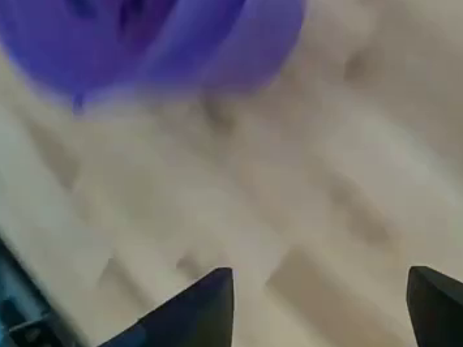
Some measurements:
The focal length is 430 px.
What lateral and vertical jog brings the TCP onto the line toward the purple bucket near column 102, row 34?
5.0 inches to the left and 2.7 inches up.

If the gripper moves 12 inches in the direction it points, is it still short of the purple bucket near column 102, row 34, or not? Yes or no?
No.

